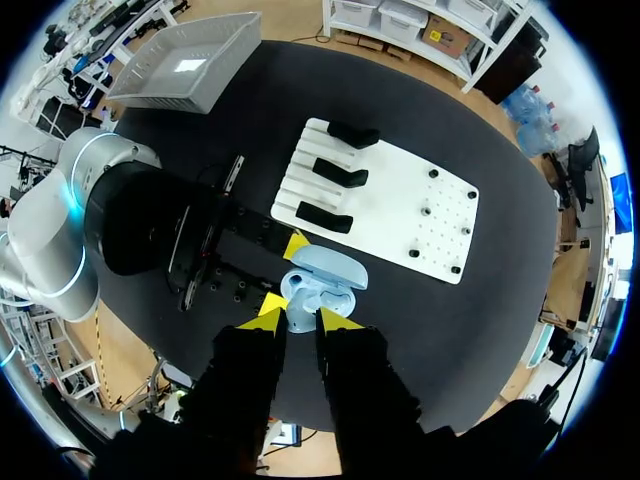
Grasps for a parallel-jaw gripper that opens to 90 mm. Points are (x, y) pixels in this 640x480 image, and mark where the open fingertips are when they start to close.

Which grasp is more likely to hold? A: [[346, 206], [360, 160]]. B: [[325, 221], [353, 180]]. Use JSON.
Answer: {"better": "A", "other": "finger_hits_object"}

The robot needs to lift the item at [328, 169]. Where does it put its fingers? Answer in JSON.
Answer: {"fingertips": [[333, 191], [343, 163]]}

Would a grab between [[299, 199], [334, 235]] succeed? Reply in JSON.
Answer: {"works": false, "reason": "finger_hits_object"}

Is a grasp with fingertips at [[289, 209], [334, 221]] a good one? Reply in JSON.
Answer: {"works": false, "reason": "finger_hits_object"}

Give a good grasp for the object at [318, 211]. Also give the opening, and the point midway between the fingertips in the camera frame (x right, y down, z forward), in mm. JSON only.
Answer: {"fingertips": [[317, 235], [328, 203]], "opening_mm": 43, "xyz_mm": [19, -17, 261]}

